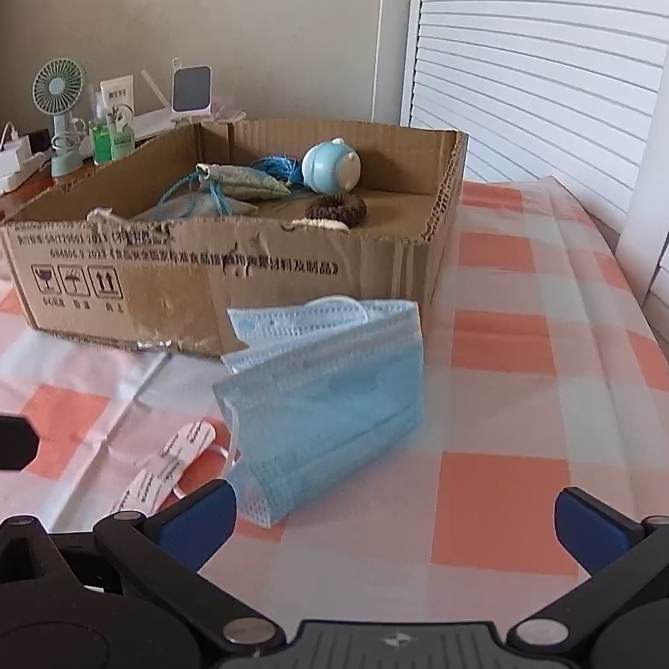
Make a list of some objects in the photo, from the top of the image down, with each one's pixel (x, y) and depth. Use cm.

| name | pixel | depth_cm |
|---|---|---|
| green handheld fan | [58, 86] | 58.4 |
| green bottle | [122, 141] | 62.7 |
| green bottle | [102, 144] | 66.2 |
| brown fuzzy ring | [350, 210] | 33.9 |
| blue face mask | [320, 391] | 18.7 |

